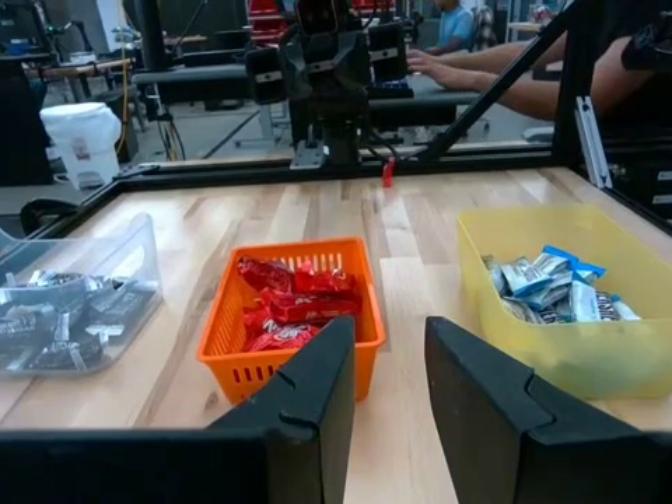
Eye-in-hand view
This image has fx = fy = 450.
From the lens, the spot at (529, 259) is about 43.1 cm away.
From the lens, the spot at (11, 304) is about 31.6 cm away.
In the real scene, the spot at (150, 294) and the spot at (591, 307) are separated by 38.1 cm, point to point.
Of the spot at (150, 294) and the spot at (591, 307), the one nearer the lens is the spot at (591, 307).
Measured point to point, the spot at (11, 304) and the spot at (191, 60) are 104.1 cm apart.
